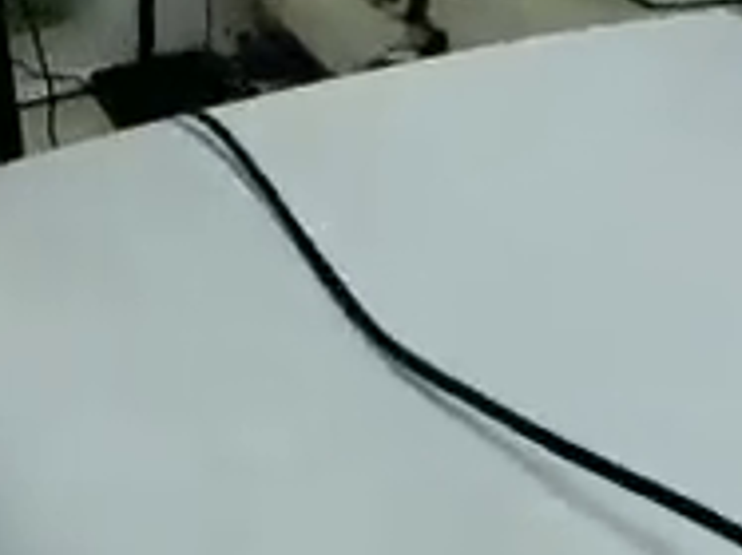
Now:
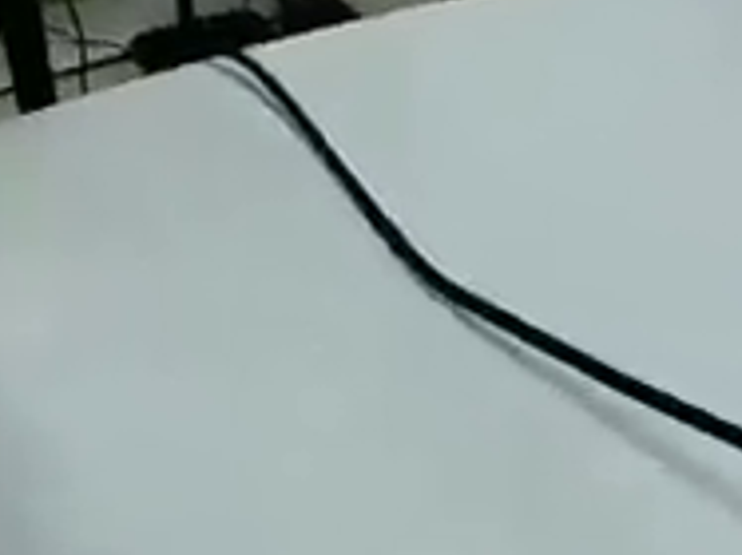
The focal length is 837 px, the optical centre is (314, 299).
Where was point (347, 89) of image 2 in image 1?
[311, 152]
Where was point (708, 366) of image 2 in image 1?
[640, 427]
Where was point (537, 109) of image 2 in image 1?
[488, 175]
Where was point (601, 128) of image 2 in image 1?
[548, 195]
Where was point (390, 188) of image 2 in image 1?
[346, 252]
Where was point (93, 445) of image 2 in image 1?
[66, 493]
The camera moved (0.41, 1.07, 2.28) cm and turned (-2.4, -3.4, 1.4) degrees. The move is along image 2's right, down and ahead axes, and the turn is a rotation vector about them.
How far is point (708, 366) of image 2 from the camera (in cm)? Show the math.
Same point in image 1: (640, 427)
Lens distortion: too large to triangulate
Depth by eye ~ 30.4 cm
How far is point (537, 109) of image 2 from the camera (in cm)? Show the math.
Same point in image 1: (488, 175)
Lens distortion: too large to triangulate
Depth by eye ~ 44.1 cm
